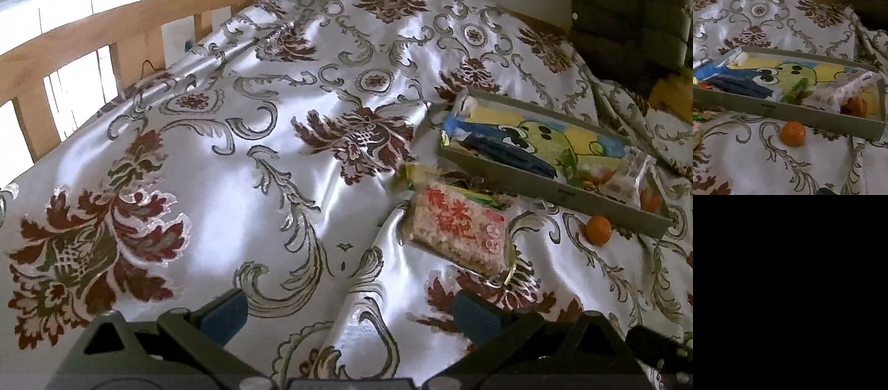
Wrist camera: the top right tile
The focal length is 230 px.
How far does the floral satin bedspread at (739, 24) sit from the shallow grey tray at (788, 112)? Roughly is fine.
Approx. 42 cm.

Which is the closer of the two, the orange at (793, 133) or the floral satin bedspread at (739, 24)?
The orange.

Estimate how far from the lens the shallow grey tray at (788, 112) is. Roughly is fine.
Approx. 36 cm.

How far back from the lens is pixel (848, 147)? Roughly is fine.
Approx. 32 cm.

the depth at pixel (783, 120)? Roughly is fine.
Approx. 37 cm.

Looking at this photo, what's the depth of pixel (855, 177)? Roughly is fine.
Approx. 25 cm.

